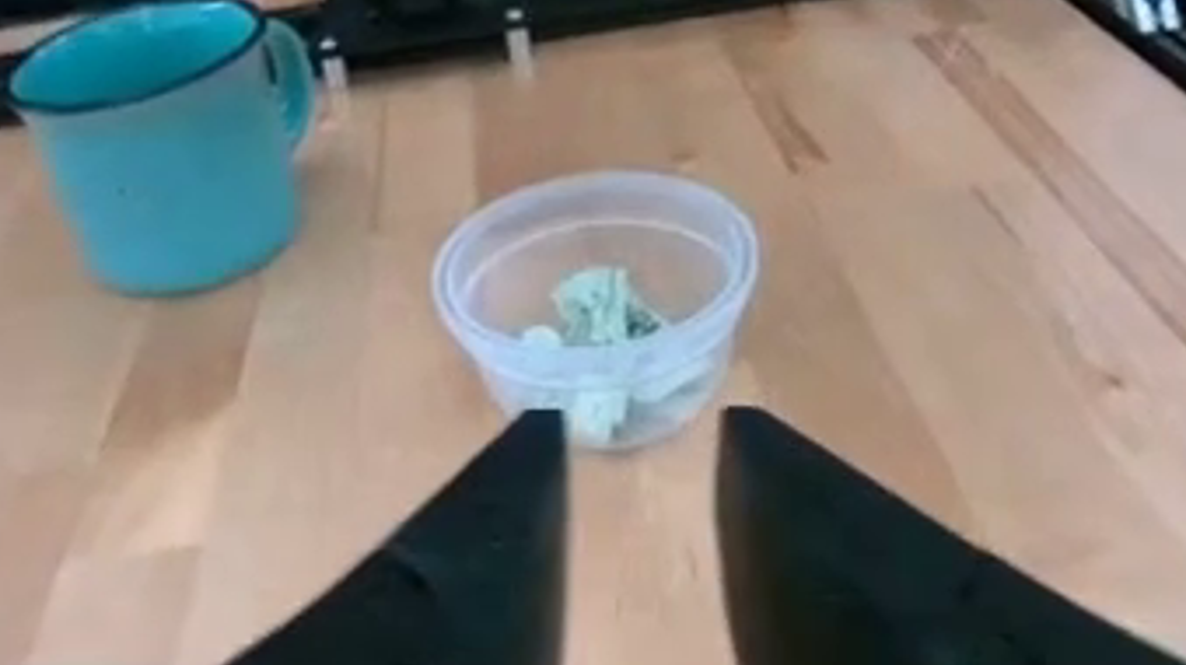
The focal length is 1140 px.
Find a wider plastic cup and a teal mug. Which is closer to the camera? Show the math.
Wider plastic cup: at (596, 309), depth: about 39.6 cm
Teal mug: at (173, 145), depth: about 44.8 cm
Depths: 39.6 < 44.8
Answer: wider plastic cup
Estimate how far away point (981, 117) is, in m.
0.52
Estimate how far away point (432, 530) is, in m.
0.08
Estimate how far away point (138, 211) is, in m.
0.46
